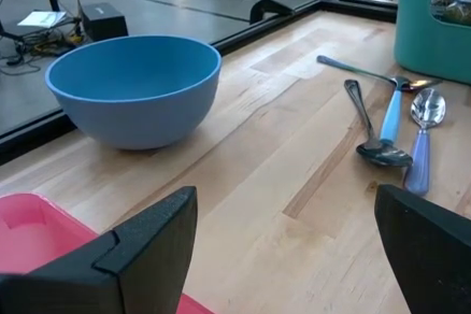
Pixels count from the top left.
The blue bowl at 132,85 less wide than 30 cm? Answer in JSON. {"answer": true}
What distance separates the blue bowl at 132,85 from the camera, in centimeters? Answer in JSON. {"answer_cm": 37.3}
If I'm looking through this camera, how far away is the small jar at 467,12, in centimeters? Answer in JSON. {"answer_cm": 42.2}
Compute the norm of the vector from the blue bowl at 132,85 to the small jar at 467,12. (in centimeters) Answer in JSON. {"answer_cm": 40.5}
